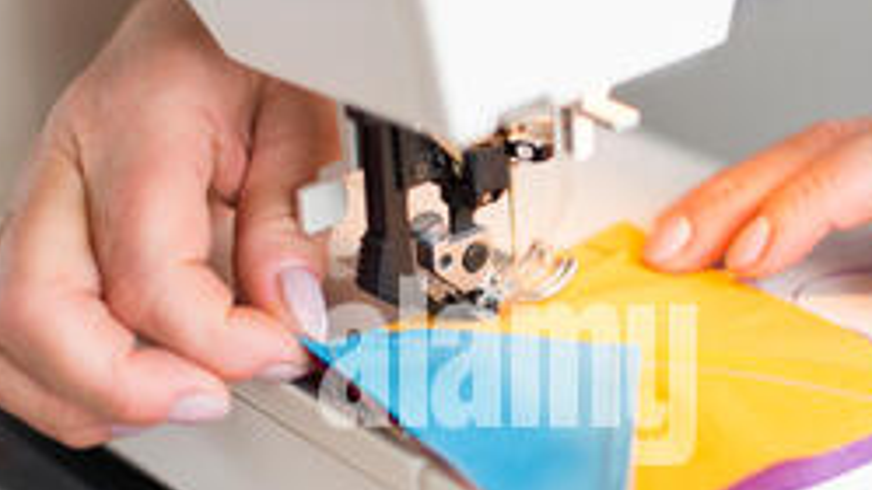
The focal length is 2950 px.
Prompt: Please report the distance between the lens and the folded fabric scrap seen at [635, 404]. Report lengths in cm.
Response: Approximately 68.8 cm.

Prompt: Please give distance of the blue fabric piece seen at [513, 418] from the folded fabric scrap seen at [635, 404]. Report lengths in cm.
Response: Approximately 2.9 cm.

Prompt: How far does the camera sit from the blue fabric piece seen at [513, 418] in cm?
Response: Approximately 68.5 cm.

